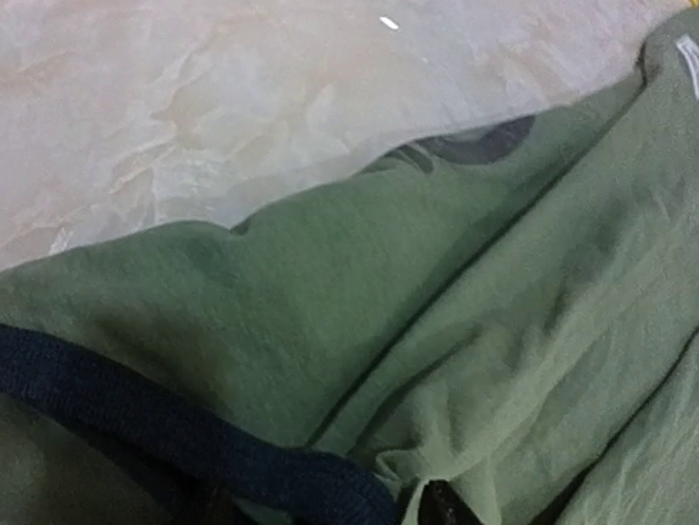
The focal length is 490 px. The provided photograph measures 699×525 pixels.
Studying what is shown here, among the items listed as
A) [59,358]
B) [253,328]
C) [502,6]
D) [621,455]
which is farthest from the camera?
[502,6]

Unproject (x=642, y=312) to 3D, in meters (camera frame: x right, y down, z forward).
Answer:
(0.134, 0.023, 0.194)

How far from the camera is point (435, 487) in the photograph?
0.09m

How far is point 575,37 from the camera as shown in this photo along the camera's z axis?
8.82 inches

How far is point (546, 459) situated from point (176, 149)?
16.3 cm

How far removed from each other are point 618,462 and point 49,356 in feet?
0.64

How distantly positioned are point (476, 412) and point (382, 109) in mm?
105

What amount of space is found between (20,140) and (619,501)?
24.5cm

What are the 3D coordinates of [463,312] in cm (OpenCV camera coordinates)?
(3.3, 1.4, 13.7)

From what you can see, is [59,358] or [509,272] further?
[509,272]

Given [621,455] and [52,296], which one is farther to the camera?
[621,455]

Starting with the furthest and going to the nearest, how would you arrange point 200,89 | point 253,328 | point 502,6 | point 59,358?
point 502,6, point 200,89, point 253,328, point 59,358

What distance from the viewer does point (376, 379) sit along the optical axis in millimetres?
123

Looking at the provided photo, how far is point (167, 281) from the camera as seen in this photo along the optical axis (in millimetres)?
108

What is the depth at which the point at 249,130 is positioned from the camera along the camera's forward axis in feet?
0.48

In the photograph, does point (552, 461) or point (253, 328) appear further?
point (552, 461)

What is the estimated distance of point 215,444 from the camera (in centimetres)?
10.1

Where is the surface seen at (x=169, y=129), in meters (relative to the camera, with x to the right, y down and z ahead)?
(-0.054, -0.040, 0.136)

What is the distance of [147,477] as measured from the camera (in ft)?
0.32

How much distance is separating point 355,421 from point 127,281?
65mm

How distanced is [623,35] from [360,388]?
27.3 cm

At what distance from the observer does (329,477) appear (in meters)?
0.10

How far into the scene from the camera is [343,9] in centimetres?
16.9
